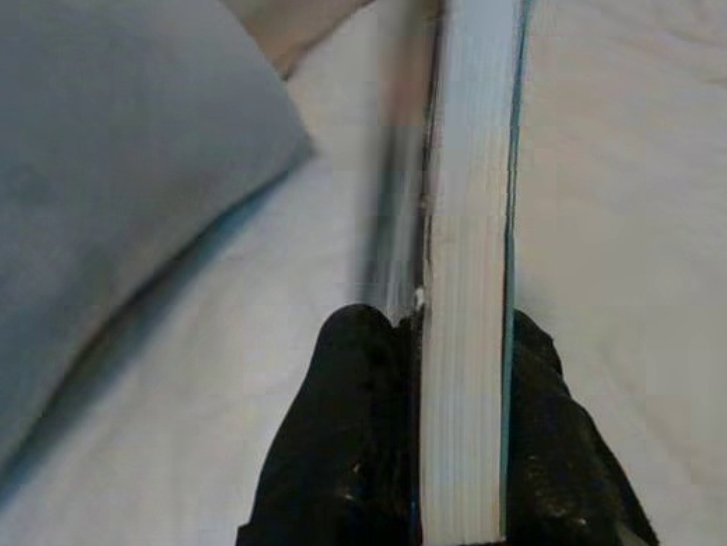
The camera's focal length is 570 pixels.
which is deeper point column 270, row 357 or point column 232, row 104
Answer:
point column 232, row 104
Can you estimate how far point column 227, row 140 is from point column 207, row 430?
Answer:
19.9 cm
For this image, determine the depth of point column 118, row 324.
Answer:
35.9 cm
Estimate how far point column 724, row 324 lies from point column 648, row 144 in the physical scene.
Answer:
19.0 cm
